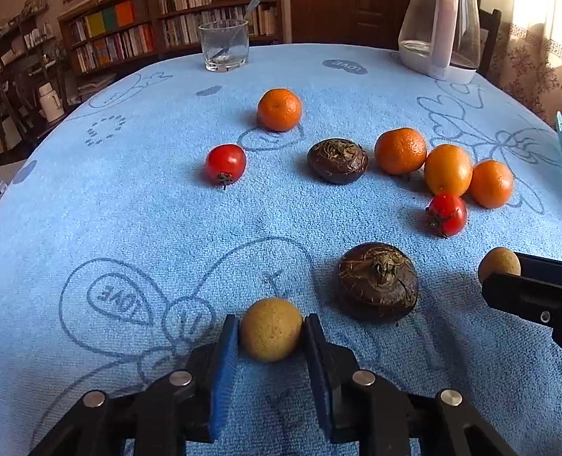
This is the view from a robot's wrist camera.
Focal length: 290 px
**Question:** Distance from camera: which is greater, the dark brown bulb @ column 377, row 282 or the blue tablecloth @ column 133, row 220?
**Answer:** the blue tablecloth

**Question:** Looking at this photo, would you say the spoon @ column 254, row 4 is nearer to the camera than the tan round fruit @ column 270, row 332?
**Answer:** no

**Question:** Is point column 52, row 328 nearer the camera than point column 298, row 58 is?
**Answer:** yes

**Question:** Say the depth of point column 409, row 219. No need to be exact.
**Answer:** 18 centimeters

